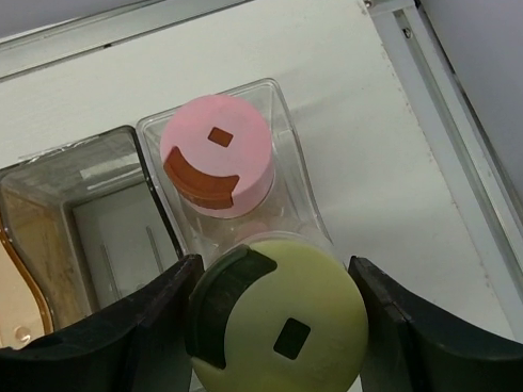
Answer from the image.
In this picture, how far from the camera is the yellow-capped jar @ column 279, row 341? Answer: 10.5 centimetres
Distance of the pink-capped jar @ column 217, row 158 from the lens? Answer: 17.2 centimetres
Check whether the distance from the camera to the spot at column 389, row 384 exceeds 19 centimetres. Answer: no
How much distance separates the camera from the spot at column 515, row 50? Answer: 26.5 centimetres
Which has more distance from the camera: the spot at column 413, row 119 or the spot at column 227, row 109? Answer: the spot at column 413, row 119
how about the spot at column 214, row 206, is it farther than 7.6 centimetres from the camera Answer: yes
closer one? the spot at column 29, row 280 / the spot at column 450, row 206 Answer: the spot at column 29, row 280
